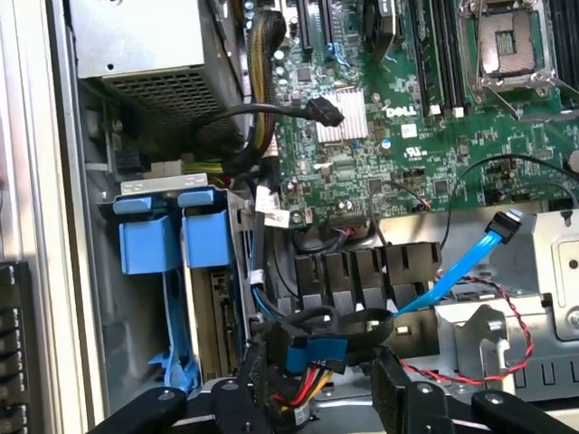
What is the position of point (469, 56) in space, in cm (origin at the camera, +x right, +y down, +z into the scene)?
(16.2, -14.9, 31.8)

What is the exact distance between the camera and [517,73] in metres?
0.317

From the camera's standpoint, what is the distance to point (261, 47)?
237mm

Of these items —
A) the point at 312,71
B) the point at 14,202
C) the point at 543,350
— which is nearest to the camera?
the point at 543,350

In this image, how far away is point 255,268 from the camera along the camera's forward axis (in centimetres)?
24.2

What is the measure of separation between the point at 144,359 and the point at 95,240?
0.085 meters

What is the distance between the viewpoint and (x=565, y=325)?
233 mm

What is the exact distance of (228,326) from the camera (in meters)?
0.184

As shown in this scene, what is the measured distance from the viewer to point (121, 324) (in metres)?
0.199

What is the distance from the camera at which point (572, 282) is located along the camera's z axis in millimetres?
233

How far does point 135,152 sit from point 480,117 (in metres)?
0.291

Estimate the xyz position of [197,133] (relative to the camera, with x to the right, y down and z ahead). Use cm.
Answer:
(-6.5, -6.3, 25.5)

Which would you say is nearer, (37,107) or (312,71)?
(312,71)

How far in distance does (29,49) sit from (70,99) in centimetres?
25.8

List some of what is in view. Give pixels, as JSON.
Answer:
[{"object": "blue-marked connector", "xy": [317, 347]}, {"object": "light blue flat cable", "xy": [461, 268]}]

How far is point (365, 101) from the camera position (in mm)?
319

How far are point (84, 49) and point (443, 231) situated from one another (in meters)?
0.309

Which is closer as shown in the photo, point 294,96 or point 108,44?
point 108,44
